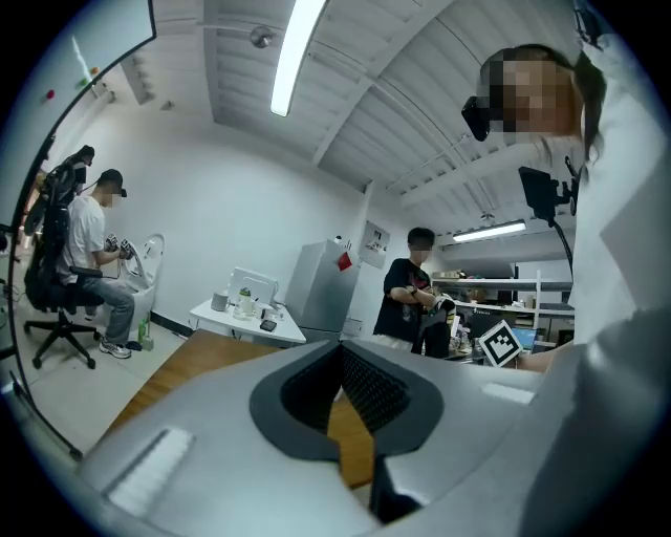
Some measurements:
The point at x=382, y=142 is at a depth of 1.7 m.
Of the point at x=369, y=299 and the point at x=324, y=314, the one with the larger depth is the point at x=369, y=299.
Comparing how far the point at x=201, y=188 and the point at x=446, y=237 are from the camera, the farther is the point at x=446, y=237.
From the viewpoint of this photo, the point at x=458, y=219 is 2.6 m away.
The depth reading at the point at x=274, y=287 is 1.1 m.
